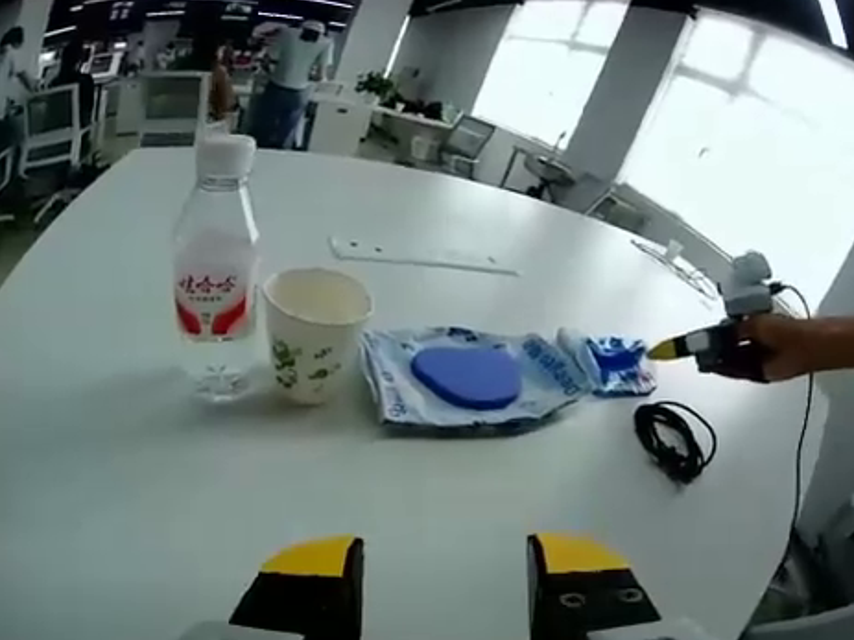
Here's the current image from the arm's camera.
Query: From end to end, how long is the paper cup seen at <318, 307>? Reply in plain English.
Result: The estimate for the length of the paper cup seen at <318, 307> is 3.7in.
Query: Need depth of the paper cup seen at <318, 307> from the camera. Reply in plain English.
Result: The paper cup seen at <318, 307> has a depth from the camera of 10.6in.
